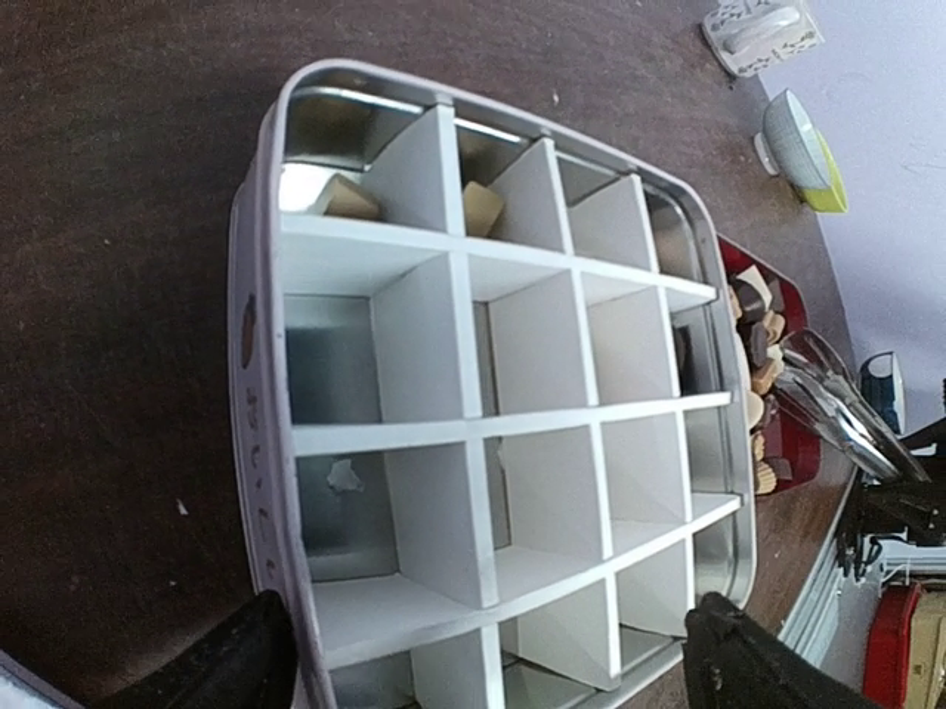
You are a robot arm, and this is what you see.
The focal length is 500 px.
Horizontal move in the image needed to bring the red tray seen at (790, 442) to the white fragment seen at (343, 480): left.
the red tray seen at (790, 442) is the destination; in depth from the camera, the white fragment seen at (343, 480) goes farther
